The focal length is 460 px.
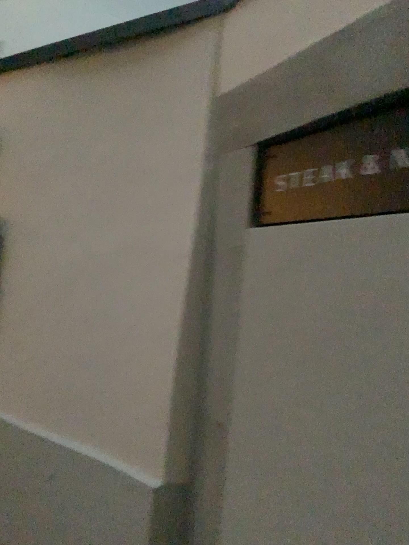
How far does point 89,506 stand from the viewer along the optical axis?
1860mm

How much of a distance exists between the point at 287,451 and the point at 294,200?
0.75 meters

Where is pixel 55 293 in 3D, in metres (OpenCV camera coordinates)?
(-0.71, 0.13, 2.19)

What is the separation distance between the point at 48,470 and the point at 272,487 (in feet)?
3.80

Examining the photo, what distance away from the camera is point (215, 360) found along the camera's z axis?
1667 mm

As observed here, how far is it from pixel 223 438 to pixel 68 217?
128cm

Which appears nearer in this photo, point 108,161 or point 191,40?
point 191,40

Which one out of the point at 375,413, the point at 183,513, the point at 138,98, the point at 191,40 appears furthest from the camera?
the point at 138,98

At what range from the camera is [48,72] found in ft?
7.95

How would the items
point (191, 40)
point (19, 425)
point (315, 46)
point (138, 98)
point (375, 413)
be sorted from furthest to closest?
point (19, 425) > point (138, 98) > point (191, 40) > point (315, 46) > point (375, 413)

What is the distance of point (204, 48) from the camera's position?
1.86 metres

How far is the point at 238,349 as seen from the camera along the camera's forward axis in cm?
155

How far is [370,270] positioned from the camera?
1.10 metres

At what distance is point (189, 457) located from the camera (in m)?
1.72

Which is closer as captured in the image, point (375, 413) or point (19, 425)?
point (375, 413)

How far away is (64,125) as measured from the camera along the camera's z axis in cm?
232

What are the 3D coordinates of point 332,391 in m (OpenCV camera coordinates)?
(0.33, 0.32, 1.17)

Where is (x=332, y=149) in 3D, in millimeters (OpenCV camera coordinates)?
(377, -344, 1336)

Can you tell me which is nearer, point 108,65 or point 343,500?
point 343,500

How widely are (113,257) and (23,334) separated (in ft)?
2.25

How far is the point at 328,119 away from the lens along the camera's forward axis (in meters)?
1.30

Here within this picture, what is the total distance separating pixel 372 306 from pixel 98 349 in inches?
50.2

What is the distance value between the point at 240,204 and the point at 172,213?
34cm
